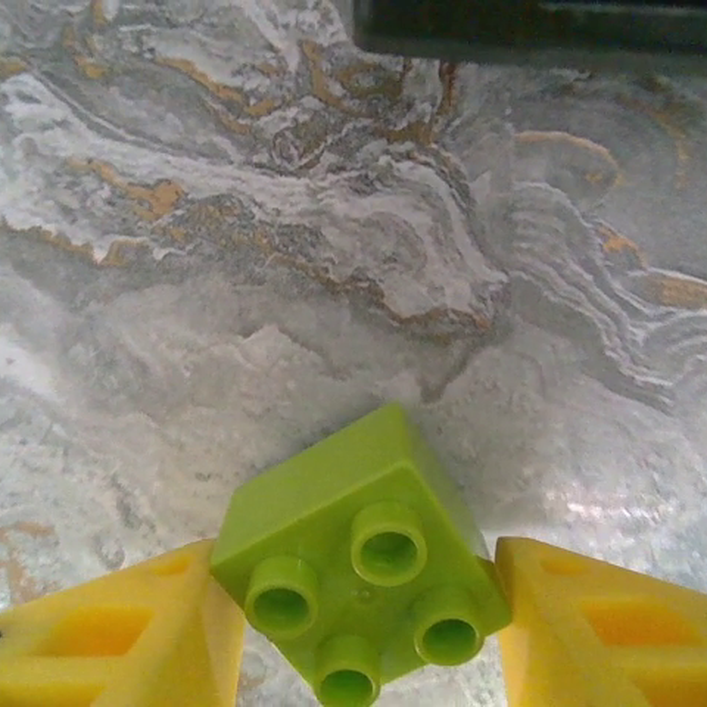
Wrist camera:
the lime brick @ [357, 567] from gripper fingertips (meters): 0.022
